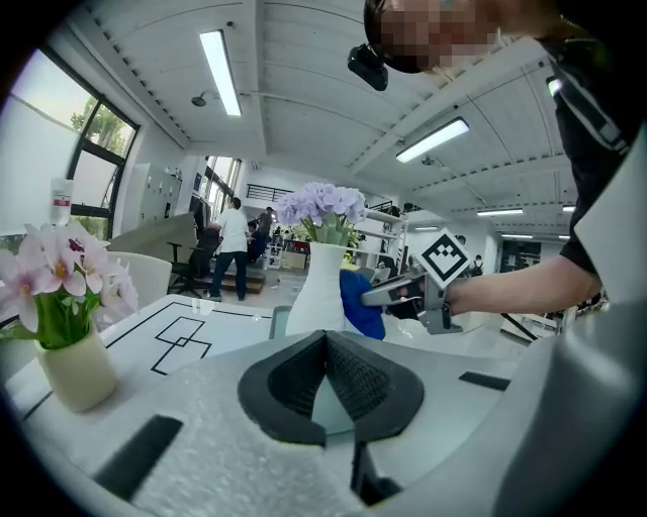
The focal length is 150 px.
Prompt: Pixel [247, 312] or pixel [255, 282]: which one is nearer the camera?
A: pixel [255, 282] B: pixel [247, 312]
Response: B

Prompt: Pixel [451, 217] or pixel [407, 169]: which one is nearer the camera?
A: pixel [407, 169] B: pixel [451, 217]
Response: A

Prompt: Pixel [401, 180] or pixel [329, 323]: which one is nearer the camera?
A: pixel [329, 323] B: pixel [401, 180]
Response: A

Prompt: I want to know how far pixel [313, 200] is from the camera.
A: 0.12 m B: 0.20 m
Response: B

